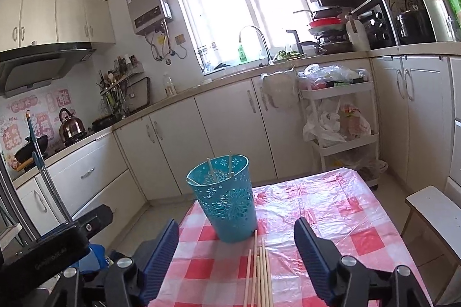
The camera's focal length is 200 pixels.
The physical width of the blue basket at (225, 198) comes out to 10.5 cm.
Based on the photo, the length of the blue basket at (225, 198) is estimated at 19.2 cm.
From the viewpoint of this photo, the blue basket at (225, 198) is 36.5 cm away.
